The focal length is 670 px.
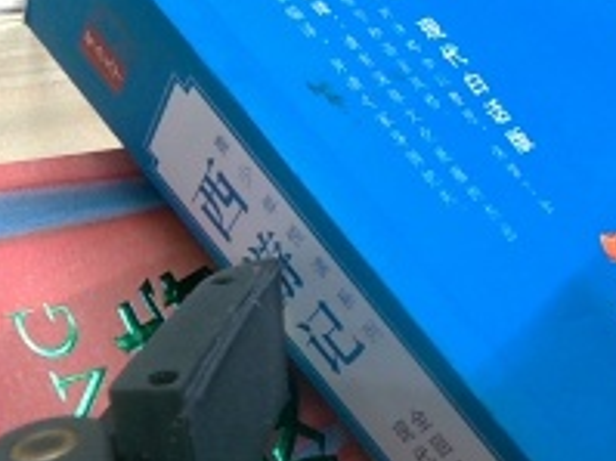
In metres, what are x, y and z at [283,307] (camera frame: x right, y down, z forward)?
(-0.003, 0.011, 0.095)

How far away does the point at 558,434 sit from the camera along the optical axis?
0.256 feet

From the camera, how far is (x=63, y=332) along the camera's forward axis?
11.4 cm

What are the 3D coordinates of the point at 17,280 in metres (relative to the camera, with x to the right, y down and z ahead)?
(-0.045, 0.008, 0.116)

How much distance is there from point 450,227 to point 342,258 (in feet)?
0.05

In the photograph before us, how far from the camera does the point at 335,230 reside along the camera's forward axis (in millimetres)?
84

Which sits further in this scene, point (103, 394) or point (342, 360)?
point (103, 394)

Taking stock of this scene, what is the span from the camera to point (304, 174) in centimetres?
8.6

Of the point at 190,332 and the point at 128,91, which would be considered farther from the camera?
the point at 128,91

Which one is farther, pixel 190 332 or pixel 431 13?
pixel 431 13

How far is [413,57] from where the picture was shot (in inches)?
4.08

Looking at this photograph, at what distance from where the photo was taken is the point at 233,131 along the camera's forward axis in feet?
0.30

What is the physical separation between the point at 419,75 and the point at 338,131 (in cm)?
1.9

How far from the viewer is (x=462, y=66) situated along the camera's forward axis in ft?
0.35

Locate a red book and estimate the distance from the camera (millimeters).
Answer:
(29, 310), 113 millimeters

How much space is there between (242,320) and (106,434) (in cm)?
1.8

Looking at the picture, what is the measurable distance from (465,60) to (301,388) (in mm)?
61

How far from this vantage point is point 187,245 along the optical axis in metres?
0.13
